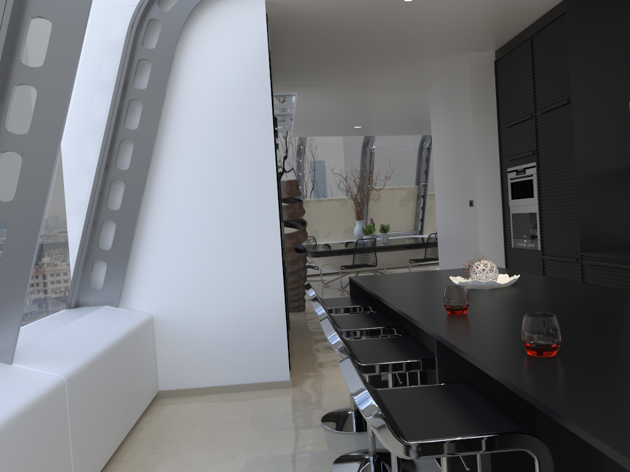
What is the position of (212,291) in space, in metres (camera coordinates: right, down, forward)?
(-0.76, 0.41, 4.07)

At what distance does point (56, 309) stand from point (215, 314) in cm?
108

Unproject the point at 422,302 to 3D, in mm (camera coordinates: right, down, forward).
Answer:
(473, 294, 2403)

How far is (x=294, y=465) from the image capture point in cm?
280

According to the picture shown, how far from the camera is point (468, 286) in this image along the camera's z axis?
108 inches

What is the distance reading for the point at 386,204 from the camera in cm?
1297

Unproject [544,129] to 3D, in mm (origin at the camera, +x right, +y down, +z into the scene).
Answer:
(2028, -944, 4827)

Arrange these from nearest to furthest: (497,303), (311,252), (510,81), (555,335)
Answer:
(555,335) < (497,303) < (510,81) < (311,252)

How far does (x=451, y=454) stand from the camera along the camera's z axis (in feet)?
3.99

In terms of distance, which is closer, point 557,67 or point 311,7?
point 311,7

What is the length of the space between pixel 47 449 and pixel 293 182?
5.59 metres

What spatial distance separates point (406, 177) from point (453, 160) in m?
6.64

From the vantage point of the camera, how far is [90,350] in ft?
9.30

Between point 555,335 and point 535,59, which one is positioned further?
point 535,59

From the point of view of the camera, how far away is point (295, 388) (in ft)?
13.4

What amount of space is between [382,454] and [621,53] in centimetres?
370

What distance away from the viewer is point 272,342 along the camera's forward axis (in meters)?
4.11

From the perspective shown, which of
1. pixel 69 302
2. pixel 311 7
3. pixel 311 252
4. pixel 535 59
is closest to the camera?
pixel 69 302

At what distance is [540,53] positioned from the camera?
481 centimetres

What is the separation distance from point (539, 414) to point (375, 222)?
445 inches

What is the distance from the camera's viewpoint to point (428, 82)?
688cm

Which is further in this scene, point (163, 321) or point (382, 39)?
point (382, 39)

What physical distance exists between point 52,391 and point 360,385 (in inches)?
61.8
